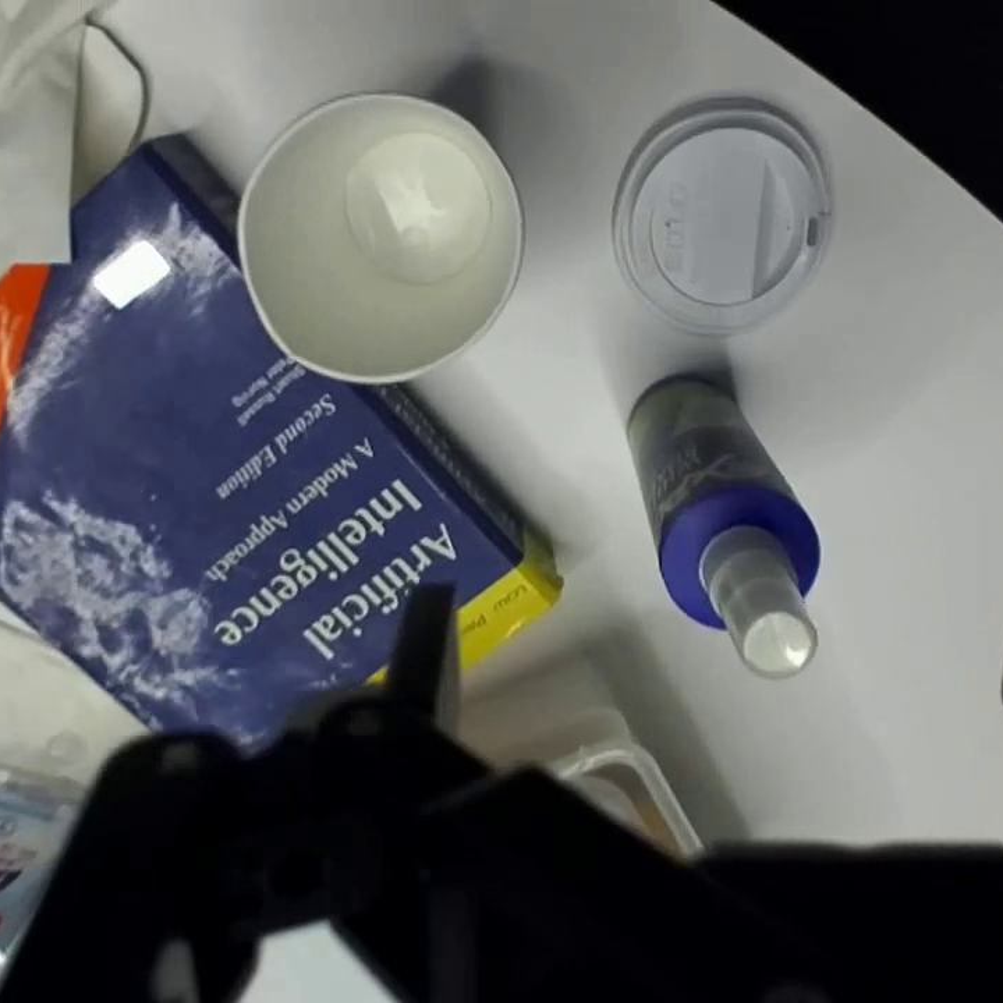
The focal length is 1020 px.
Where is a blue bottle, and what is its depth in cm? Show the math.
Location: (737, 541)
Edge pixels: (661, 570), (790, 488)
Span in pixels = √((790 - 661)² + (570 - 488)²) = 153 px
Actual span ≈ 4.5 cm
Distance = focal length × actual span / span in pixels = 1020 × 4.5 / 153 = 30.0 cm
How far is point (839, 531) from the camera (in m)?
0.462
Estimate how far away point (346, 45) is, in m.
0.386
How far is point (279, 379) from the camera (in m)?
0.390
